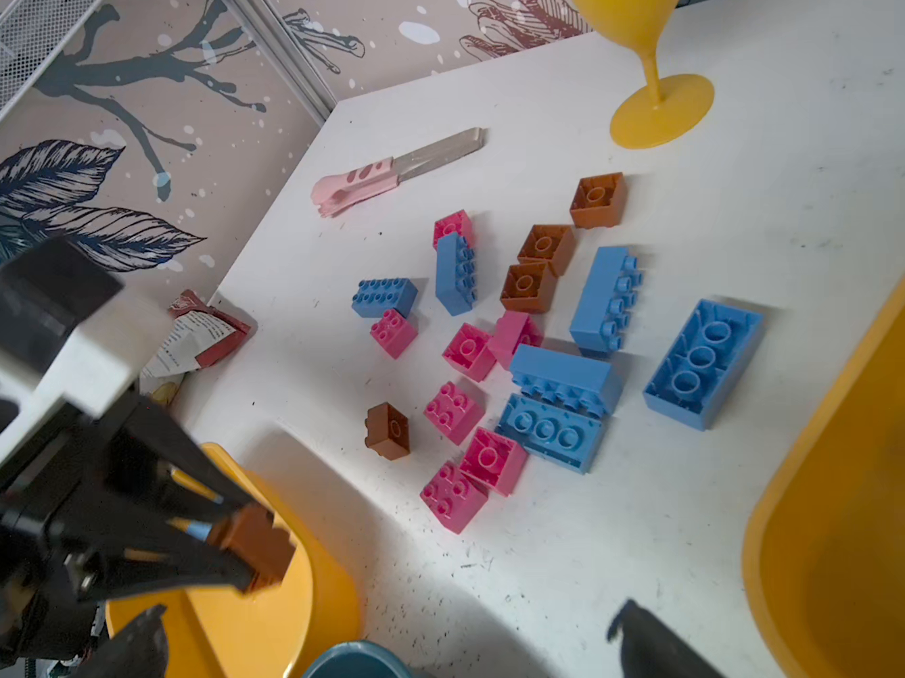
To be at the yellow plastic tray at (894,545), must the pink brick at (452,409) go farther from the camera or closer to it?
closer
In the frame, are the jaws right or left of the blue brick at (696,376)?
left
Determine if the pink brick at (452,409) sits right or left of the yellow plastic tray at (894,545) in the picture.
left
Taking the pink brick at (452,409) as the fixed target, in which direction, right or left, must the brown-orange studded plastic brick at (601,190) travel within the frame?
left
